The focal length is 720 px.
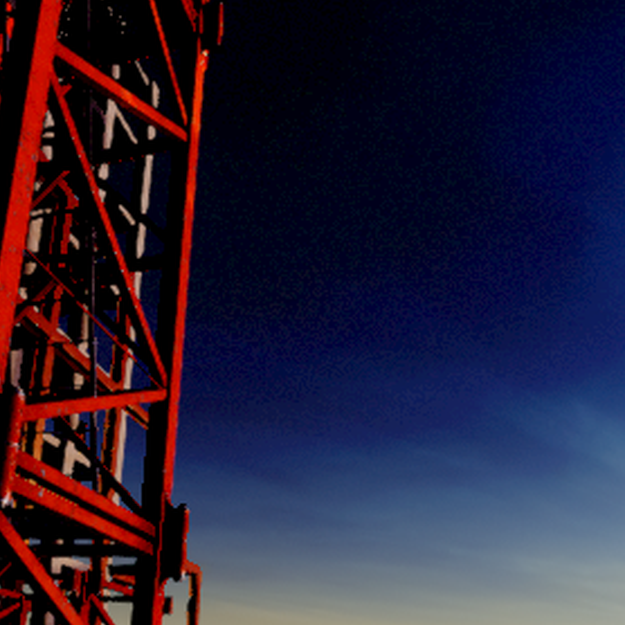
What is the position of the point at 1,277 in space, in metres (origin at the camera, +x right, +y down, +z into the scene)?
(-1.58, -0.17, 3.52)

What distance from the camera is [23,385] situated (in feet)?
96.7

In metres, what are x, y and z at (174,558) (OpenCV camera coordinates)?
(-1.04, 1.83, 5.01)

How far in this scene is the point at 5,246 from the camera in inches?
142

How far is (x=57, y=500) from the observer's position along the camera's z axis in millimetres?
3805

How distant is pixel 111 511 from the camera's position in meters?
4.44

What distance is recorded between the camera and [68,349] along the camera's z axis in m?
17.9

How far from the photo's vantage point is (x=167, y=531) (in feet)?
16.9

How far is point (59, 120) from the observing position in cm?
456

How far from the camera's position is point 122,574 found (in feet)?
85.1

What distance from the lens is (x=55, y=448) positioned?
24393 millimetres
